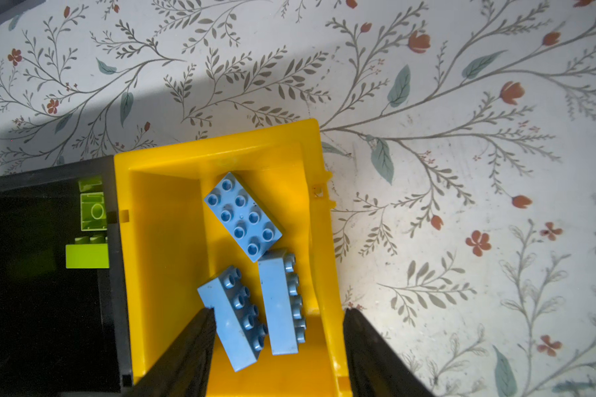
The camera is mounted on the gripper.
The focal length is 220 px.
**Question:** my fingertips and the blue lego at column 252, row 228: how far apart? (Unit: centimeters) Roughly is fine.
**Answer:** 9 cm

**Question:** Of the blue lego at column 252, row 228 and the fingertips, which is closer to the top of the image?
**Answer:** the blue lego at column 252, row 228

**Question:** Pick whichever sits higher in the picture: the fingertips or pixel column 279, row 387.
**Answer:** the fingertips

